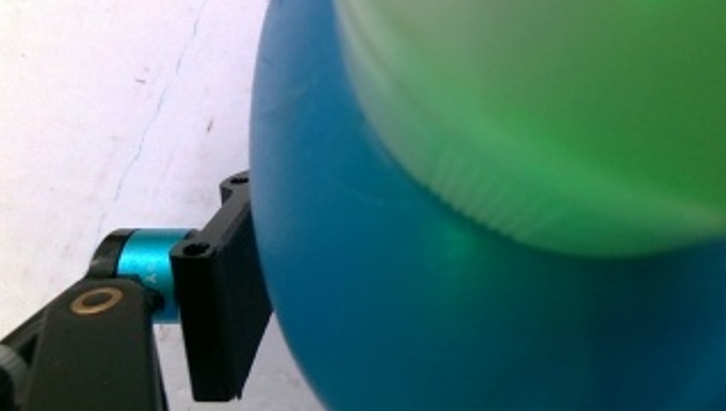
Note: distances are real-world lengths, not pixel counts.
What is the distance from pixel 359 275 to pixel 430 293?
10 millimetres

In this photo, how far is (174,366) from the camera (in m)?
0.197

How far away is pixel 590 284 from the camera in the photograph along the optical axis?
64mm

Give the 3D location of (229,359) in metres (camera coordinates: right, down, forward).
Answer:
(-0.024, 0.028, 0.093)

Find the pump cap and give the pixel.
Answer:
(612, 76)

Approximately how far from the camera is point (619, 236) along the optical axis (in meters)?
0.063

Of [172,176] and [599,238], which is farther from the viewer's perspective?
[172,176]

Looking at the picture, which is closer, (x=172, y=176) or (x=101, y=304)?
(x=101, y=304)

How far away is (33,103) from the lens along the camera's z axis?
0.225 metres

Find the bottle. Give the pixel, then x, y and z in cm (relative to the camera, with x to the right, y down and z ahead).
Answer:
(498, 361), at (1.8, 2.1, 6.5)

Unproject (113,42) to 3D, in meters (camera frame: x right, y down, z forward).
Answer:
(-0.115, -0.076, 0.232)

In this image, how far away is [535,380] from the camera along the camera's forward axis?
64 millimetres

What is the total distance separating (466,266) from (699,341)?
0.105ft

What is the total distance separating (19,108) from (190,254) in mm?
189

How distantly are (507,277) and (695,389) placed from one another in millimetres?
28

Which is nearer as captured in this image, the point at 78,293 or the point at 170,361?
the point at 78,293

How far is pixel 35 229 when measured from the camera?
0.696 feet

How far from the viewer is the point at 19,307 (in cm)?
20.5

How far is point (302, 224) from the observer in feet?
0.243
